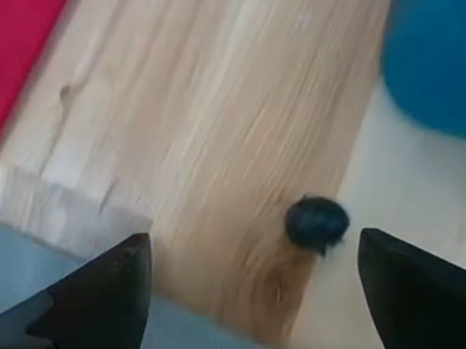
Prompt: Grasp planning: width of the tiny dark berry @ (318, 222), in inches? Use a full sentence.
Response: The tiny dark berry @ (318, 222) measures 0.6 in across.

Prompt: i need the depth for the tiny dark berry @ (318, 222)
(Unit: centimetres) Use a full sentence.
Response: The distance from the camera to the tiny dark berry @ (318, 222) is 11.5 cm.

